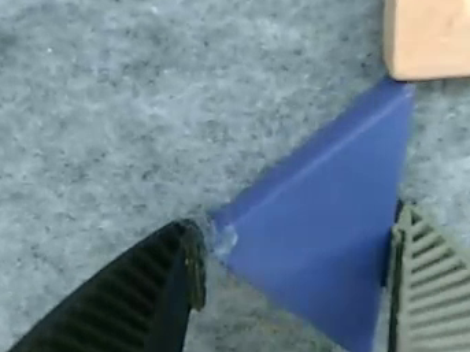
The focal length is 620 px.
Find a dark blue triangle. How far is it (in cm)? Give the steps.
Location: (326, 207)
Edge pixels: (235, 195), (393, 222)
Span in the image = √((393 − 235)² + (222 − 195)²) = 160 px
True span ≈ 2.9 cm
Depth = focal length × true span ÷ span in the image = 620 × 2.9 ÷ 160 = 11.2 cm
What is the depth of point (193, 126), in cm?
10.7
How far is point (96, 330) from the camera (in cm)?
9.4
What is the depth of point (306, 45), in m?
0.098
